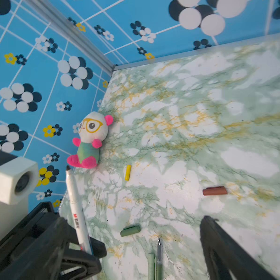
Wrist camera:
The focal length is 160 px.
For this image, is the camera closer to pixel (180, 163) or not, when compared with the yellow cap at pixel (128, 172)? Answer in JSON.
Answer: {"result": true}
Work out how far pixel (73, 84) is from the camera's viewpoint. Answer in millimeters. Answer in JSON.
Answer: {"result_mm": 639}
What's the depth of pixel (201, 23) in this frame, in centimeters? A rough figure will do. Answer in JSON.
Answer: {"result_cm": 39}
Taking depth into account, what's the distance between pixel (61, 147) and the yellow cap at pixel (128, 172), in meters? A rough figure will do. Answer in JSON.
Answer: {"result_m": 0.37}
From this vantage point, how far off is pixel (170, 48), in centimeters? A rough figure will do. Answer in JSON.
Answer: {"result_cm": 50}
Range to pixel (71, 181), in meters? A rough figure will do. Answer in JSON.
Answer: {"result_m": 0.14}
